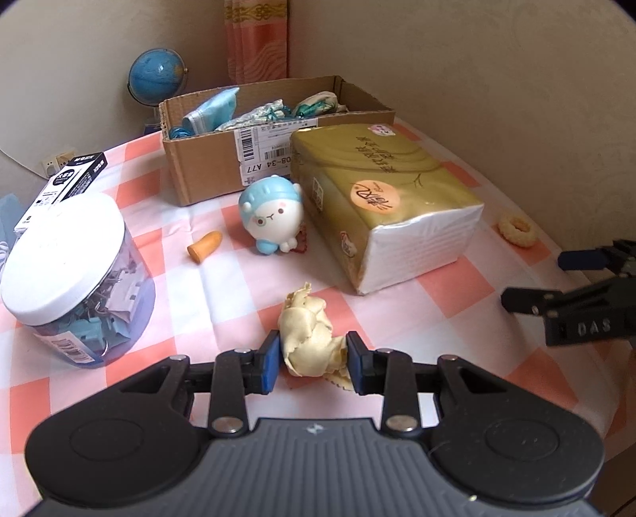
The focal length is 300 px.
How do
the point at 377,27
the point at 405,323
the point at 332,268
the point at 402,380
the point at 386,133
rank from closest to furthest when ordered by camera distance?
the point at 402,380 → the point at 405,323 → the point at 332,268 → the point at 386,133 → the point at 377,27

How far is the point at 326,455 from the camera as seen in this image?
51 millimetres

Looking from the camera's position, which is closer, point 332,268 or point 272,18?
point 332,268

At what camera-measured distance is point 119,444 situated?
0.04 meters

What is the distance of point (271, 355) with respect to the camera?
0.12 metres

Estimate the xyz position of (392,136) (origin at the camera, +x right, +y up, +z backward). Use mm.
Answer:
(65, 110, -225)

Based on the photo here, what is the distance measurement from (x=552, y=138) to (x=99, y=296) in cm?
40.2

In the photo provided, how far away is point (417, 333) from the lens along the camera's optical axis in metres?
0.17

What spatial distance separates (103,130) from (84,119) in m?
0.11

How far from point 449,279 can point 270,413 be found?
155 mm

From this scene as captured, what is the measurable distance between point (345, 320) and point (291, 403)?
0.06m

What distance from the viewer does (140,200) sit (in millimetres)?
261

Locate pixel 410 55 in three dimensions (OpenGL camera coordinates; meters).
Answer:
(0.145, 0.320, -0.345)

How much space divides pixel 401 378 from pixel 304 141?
18.7cm

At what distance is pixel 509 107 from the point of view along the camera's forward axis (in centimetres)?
24.7

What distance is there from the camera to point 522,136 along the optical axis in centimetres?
24.7

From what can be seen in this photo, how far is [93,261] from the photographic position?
0.12 meters

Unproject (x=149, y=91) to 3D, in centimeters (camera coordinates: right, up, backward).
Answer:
(-54.3, 57.8, -73.6)

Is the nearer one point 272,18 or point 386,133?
point 386,133

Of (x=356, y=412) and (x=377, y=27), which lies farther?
(x=377, y=27)

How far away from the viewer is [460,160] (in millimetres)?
337

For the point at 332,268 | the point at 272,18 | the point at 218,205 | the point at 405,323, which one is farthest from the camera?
the point at 272,18

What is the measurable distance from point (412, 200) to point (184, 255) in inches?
6.58
